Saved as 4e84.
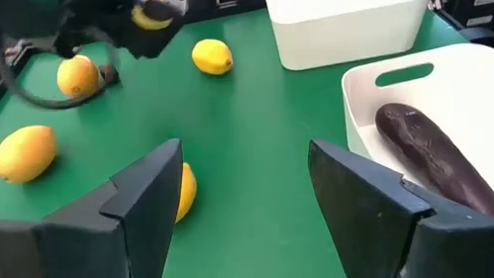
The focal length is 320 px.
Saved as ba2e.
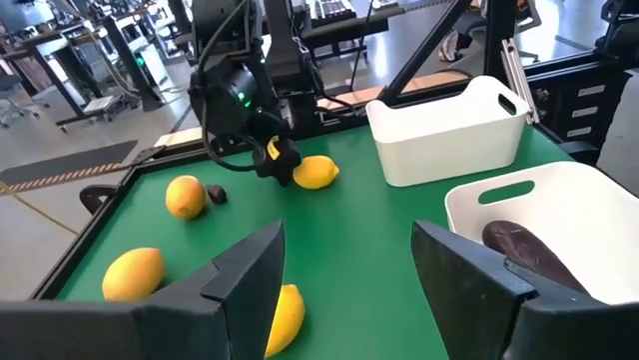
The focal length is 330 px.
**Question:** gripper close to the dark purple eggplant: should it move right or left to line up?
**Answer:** Right

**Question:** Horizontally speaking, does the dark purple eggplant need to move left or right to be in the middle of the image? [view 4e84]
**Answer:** Left

